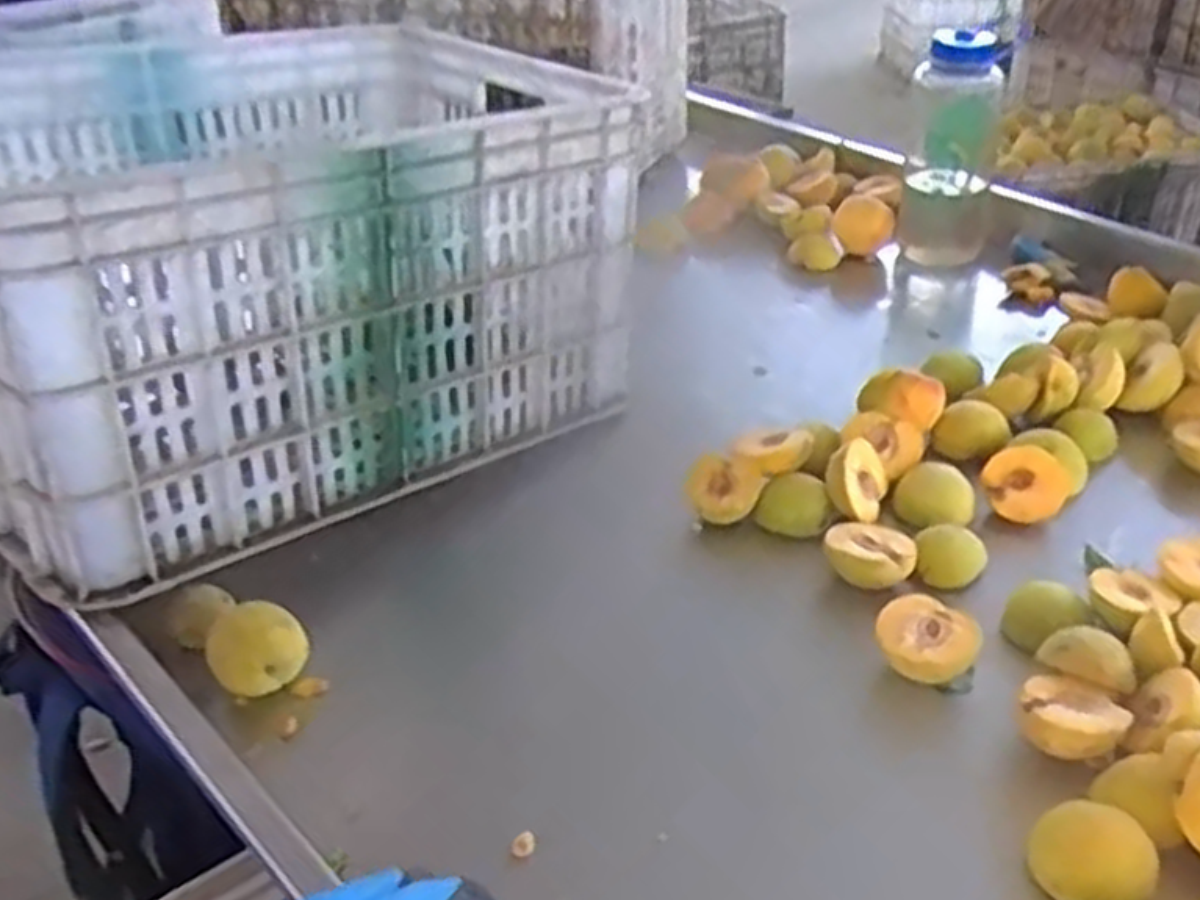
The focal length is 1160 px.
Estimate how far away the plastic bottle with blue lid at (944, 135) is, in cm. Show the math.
Opposite edges: (964, 28), (938, 271)
Real span ≈ 27.6 cm
Apparent span = √((964 - 938)² + (271 - 28)²) = 244 px
Depth = focal length · real span / apparent span = 1160 · 27.6 / 244 = 131.2 cm
